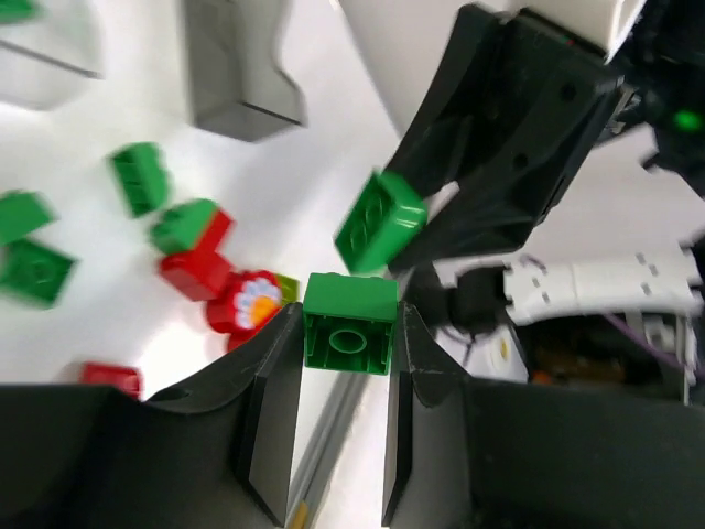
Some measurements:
Pixel 462,247: less than 180 mm from camera?
Answer: No.
Say the depth of pixel 60,347. Use mm. Reply in plain English.
Answer: Approximately 263 mm.
Along the viewing direction, how far away is pixel 50,83, in mm? Reply in plain English.
Answer: The depth is 282 mm.
